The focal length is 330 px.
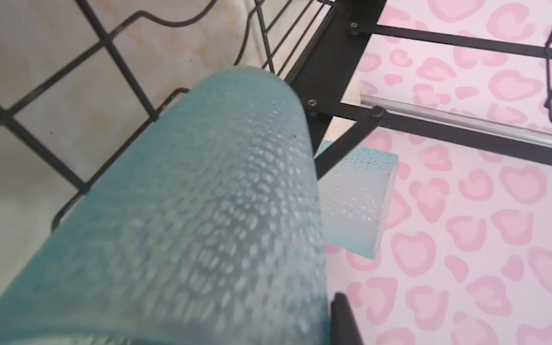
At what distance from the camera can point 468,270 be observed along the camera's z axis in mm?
497

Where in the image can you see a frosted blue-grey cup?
(178, 239)

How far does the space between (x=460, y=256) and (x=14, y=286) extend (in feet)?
1.86

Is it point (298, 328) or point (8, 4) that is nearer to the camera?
point (298, 328)

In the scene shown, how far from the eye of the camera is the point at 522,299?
46.2 centimetres

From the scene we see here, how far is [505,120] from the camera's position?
51.4 centimetres

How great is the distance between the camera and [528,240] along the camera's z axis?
1.585 feet

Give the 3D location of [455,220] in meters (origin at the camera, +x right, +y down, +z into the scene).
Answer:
(0.303, 0.076, 0.526)

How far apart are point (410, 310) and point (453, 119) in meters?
0.31

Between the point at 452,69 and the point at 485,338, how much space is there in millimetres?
376

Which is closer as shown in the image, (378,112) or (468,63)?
(378,112)

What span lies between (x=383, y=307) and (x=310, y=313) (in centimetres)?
49.5

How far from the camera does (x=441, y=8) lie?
1.275 feet

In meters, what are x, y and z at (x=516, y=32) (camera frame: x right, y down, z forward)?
(0.316, -0.170, 0.369)

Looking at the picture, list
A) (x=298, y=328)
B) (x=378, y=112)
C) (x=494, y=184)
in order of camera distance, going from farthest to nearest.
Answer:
1. (x=494, y=184)
2. (x=378, y=112)
3. (x=298, y=328)

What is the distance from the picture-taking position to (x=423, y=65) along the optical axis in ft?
1.60

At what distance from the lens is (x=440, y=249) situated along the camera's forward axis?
51.9 cm

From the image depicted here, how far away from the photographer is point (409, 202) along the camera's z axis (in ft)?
1.83
